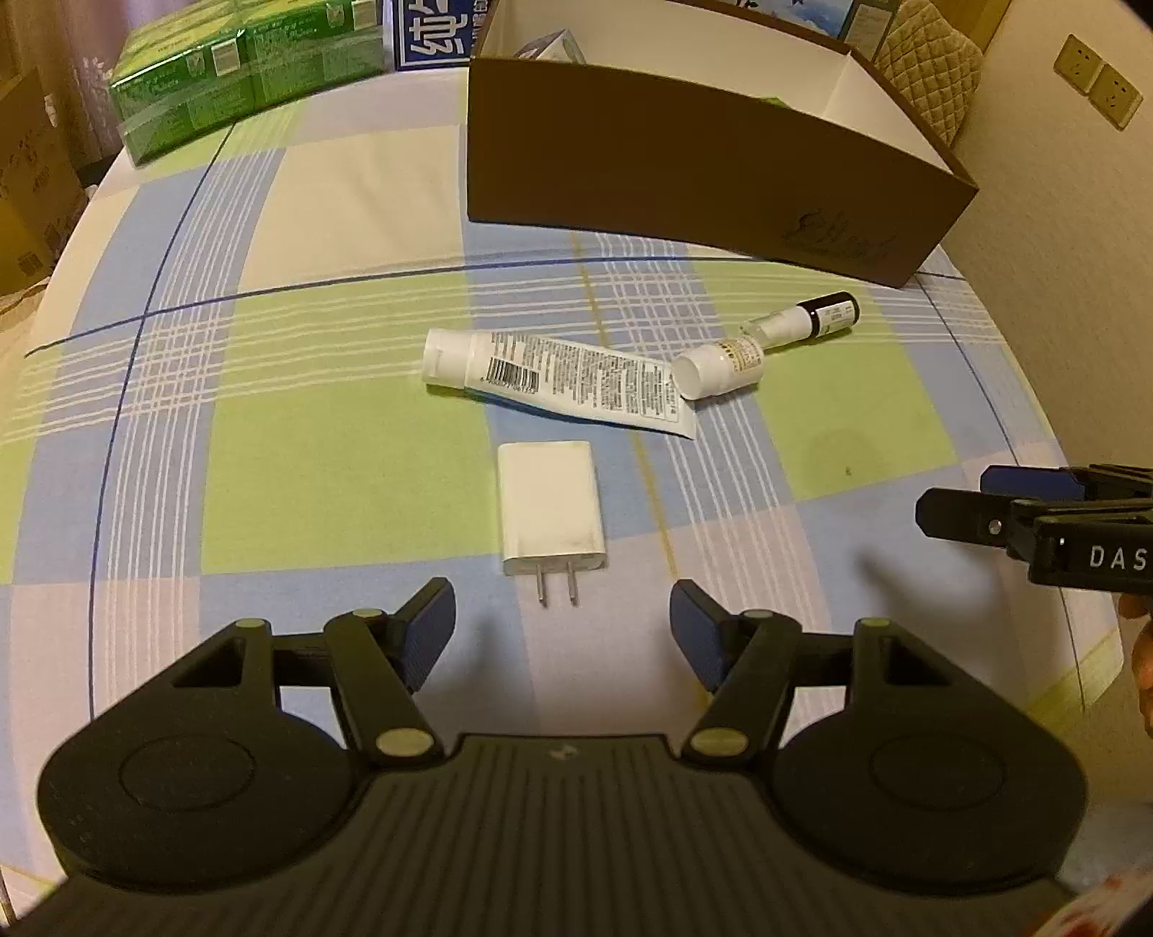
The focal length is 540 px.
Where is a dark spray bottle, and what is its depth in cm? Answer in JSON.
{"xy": [806, 320], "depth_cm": 29.8}
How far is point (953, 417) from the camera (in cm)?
30.8
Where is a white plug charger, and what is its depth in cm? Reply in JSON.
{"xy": [551, 507], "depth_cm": 21.8}
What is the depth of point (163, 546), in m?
0.21
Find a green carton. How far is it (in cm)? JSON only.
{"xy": [237, 63], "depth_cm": 30.9}
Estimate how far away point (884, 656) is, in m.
0.08
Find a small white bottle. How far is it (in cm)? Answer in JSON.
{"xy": [720, 367], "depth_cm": 26.1}
